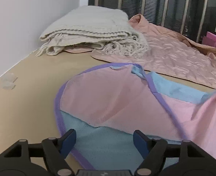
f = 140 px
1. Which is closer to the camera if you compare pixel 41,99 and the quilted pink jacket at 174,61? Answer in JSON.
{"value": "pixel 41,99"}
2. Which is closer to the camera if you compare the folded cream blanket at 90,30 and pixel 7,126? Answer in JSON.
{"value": "pixel 7,126"}
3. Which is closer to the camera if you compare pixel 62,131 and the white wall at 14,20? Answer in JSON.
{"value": "pixel 62,131"}
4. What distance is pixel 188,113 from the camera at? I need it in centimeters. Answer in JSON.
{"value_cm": 20.8}
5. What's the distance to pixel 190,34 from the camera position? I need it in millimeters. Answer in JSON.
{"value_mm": 763}
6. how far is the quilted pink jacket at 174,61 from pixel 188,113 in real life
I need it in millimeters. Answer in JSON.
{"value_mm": 239}
